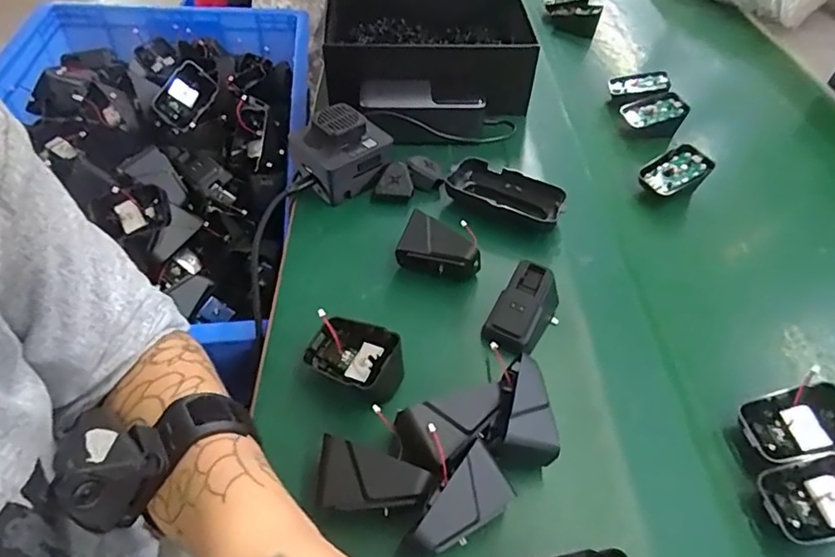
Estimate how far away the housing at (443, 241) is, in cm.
44.0
